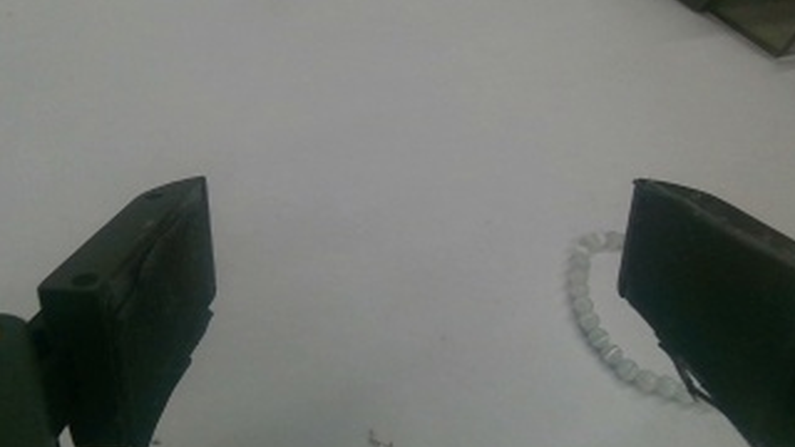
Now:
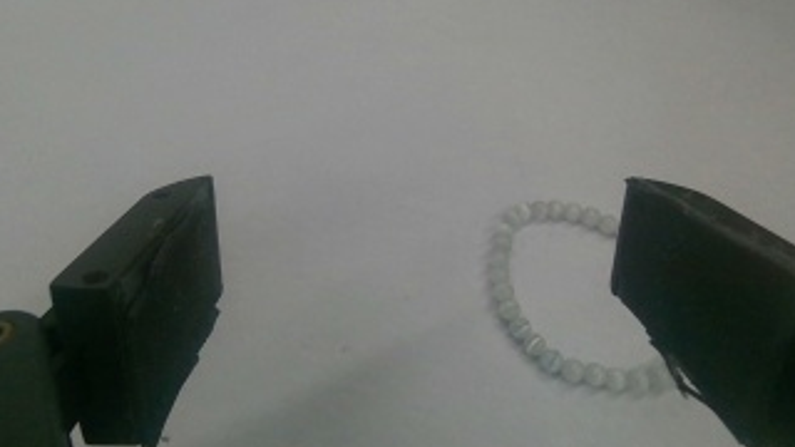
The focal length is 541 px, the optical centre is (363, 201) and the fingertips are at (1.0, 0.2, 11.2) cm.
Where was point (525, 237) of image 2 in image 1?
[599, 261]
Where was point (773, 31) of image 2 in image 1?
out of view
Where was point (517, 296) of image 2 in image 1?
[597, 309]
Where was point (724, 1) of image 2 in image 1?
[772, 77]
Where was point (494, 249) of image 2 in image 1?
[574, 268]
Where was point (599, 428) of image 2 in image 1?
[670, 434]
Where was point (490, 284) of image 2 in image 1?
[571, 297]
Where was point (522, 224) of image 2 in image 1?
[597, 250]
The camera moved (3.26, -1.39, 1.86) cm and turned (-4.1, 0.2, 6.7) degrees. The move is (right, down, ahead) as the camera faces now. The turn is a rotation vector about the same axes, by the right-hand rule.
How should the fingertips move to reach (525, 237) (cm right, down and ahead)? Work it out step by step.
Same point in image 1: (599, 261)
Lens distortion: small
Without the rotation = (599, 261) rotated by (4.1, -0.2, -6.7) degrees = (599, 194)
Parallax in x = 599 - 525 = 74 px
Pixels from centre = 599 - 363 = 236 px
Depth = (focal length × move right - pixels from centre × move ahead) / parallax = (541 × 3.26 - 236 × 1.86) / 74 = (1763.66 - 438.96) / 74 = 1324.7 / 74 = 17.9 cm
Right of the camera = (x - centre x) × depth / focal length = (525 - 363) × 17.9 / 541 = 5.4 cm
Down from the camera = (y - centre y) × depth / focal length = (237 - 201) × 17.9 / 541 = 1.2 cm
From the fingertips = (right, down, depth) - fingertips = (5.4, 1.2, 17.9) - (1.0, 0.2, 11.2) = (4.4, 1.0, 6.7) cm
Between the fingers? no
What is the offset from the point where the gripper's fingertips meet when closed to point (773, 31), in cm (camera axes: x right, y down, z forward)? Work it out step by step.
Same point in image 1: out of view, so can't triangulate
Estimated depth ≈ 26.4 cm
Right of the camera ≈ 20.3 cm
Down from the camera ≈ -8.4 cm
From the fingertips = (right, down, depth) - fingertips = (20.3, -8.4, 26.4) - (1.0, 0.2, 11.2) = (19.3, -8.6, 15.2) cm
Between the fingers? no
